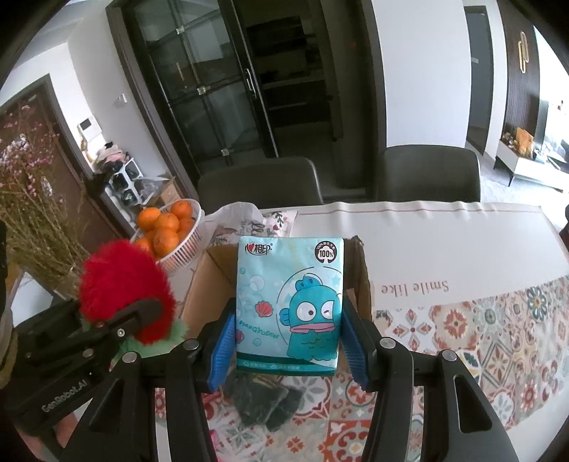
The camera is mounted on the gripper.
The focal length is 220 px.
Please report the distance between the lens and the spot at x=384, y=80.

That's 83.8cm.

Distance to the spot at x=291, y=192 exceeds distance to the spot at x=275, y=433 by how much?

The spot at x=291, y=192 is 32.2cm farther back.

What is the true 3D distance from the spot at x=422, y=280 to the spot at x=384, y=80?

108.7cm

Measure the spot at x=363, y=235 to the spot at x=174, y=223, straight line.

That's roughly 45.9cm.

